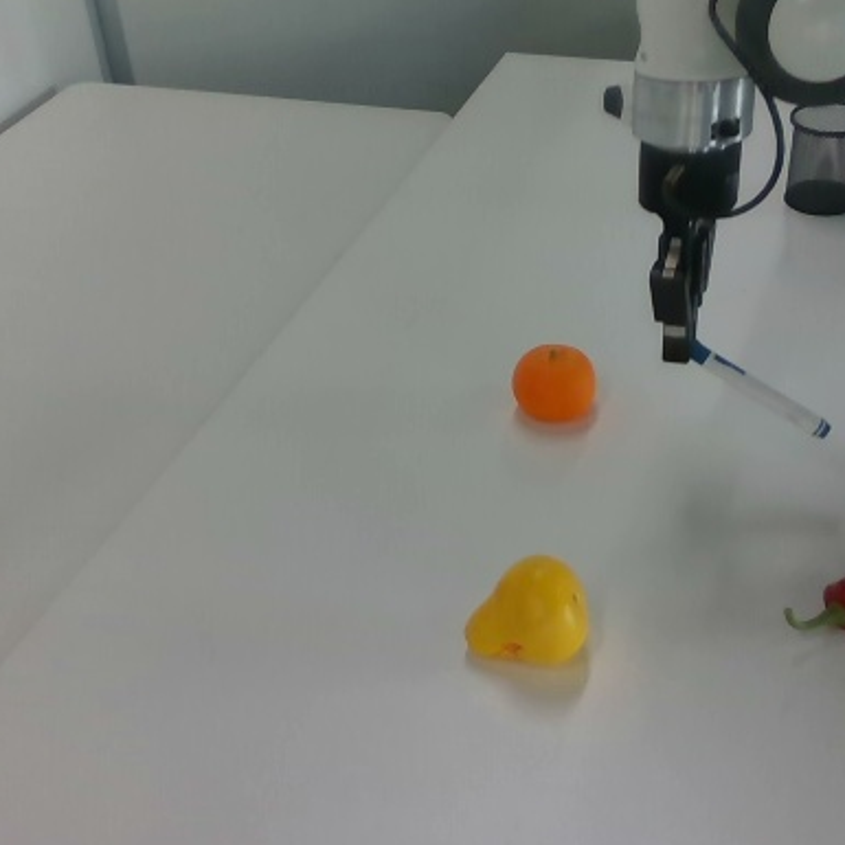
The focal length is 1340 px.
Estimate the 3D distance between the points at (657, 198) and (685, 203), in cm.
2.2
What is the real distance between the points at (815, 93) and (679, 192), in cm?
15.3
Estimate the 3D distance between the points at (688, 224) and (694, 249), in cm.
2.7
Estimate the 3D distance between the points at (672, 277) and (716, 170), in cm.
8.3
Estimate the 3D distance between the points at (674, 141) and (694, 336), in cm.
18.2
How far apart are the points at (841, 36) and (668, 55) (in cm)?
15.1
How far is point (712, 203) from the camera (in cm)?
98.0
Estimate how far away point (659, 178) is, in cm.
98.2
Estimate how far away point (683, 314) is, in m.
1.012
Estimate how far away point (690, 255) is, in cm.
99.9
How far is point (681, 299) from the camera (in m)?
0.997
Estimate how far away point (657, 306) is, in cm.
101.3
